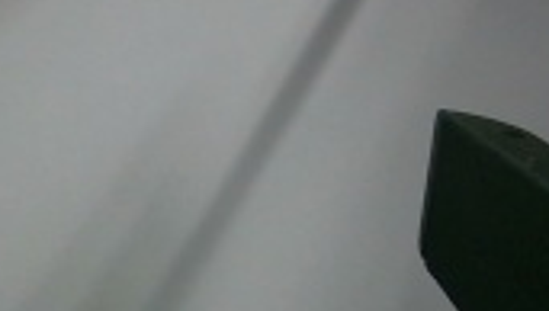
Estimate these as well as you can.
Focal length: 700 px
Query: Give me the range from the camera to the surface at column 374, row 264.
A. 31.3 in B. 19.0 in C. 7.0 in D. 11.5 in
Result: C. 7.0 in
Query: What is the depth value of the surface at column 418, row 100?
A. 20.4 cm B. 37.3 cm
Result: A. 20.4 cm
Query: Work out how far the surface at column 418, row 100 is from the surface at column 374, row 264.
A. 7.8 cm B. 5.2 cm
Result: B. 5.2 cm
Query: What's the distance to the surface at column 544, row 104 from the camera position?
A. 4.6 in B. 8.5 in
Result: B. 8.5 in
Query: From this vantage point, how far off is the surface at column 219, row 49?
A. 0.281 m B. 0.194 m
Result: B. 0.194 m
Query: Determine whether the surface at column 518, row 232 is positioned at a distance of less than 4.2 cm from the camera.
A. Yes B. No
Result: B. No
